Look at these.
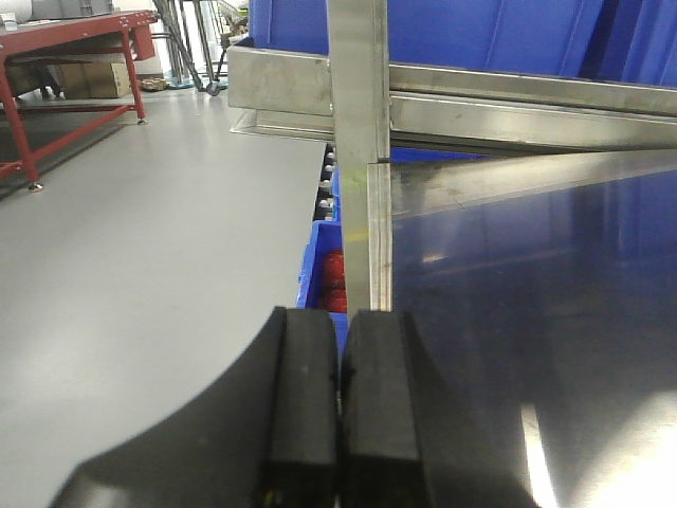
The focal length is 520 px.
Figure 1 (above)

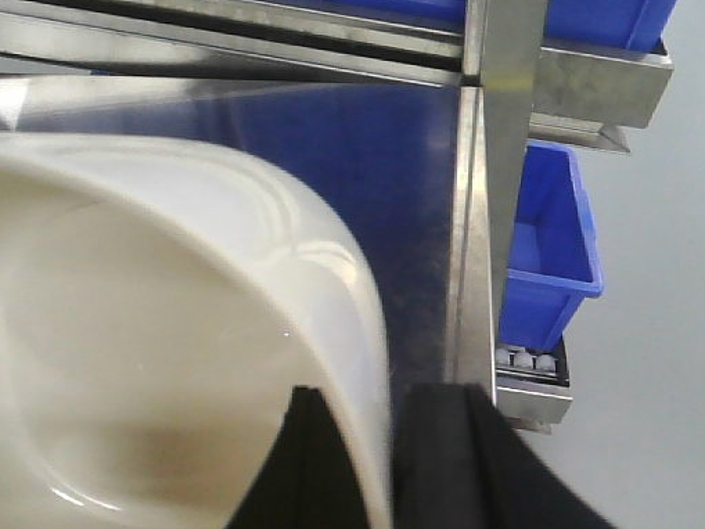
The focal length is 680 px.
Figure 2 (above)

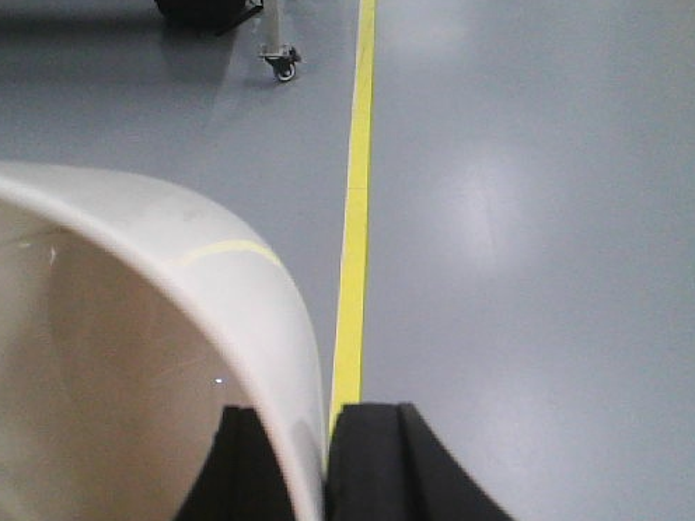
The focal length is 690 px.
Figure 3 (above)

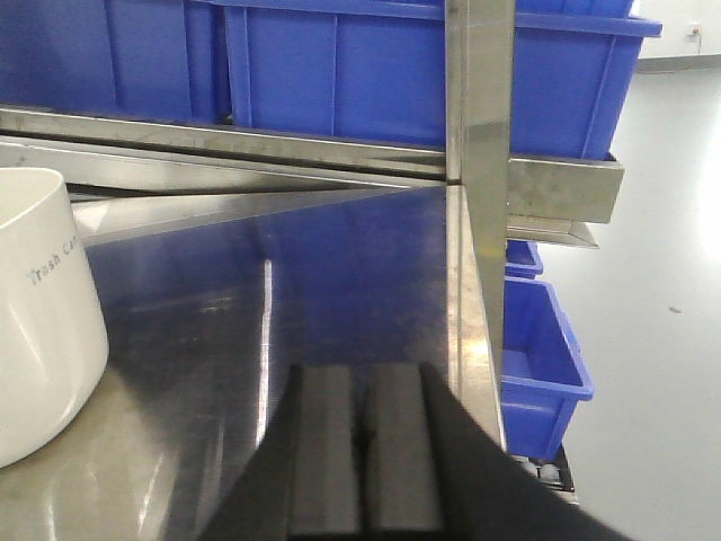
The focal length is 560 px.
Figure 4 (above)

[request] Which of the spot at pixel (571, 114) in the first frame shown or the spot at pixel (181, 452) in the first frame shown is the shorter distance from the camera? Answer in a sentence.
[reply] The nearer one is the spot at pixel (181, 452) in the first frame shown.
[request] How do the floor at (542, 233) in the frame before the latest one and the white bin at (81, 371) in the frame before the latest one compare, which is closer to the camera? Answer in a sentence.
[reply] It's the white bin.
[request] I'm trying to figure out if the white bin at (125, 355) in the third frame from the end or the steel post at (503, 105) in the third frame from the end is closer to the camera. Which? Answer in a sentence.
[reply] The white bin is nearer the lens.
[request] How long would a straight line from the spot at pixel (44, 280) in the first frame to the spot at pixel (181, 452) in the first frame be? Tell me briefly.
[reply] Just about 74.9 in.
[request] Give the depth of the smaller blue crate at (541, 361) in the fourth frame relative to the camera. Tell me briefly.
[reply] Estimated at 45.5 in.
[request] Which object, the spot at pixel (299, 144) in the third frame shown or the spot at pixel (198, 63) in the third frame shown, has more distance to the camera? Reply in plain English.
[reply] Probably the spot at pixel (198, 63) in the third frame shown.
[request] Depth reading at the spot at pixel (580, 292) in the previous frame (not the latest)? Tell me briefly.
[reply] About 58.7 in from the camera.
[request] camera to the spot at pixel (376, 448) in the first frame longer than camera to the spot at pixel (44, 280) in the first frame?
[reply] No.
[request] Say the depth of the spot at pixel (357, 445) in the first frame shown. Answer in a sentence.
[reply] It's about 3.0 in away.
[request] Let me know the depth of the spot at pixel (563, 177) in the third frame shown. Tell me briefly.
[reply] Roughly 69.6 in.
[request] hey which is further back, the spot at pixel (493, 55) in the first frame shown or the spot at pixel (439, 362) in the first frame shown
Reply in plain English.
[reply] The spot at pixel (493, 55) in the first frame shown, by depth.
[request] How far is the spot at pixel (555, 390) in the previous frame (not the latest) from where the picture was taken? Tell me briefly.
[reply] Approximately 51.7 in.
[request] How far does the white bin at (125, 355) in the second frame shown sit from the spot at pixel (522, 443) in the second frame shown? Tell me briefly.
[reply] Approximately 4.5 in.
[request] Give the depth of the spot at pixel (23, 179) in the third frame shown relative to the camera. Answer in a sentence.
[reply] Its depth is about 4.0 in.
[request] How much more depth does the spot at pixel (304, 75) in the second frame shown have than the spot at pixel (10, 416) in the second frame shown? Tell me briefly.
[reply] 16.9 in, approximately.
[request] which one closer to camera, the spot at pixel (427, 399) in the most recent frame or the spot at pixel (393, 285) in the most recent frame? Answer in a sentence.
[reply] Pretty sure it's the spot at pixel (427, 399) in the most recent frame.
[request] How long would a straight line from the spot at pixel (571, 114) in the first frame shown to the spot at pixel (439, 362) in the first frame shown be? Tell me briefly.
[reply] Estimated: 16.1 in.
